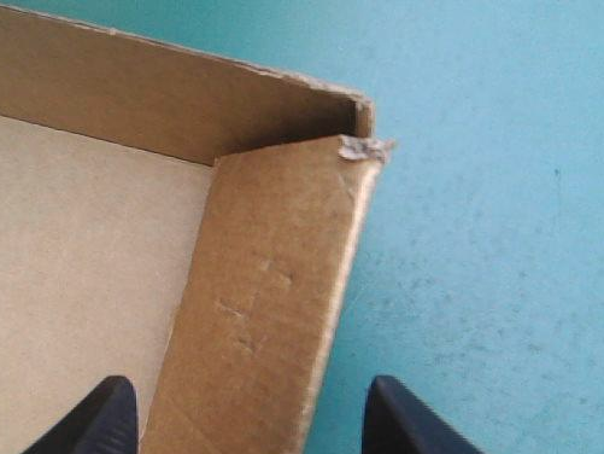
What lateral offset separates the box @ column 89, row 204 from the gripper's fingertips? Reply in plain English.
For the fingers to line up with the box @ column 89, row 204, the hand should shift 0.068 meters left.

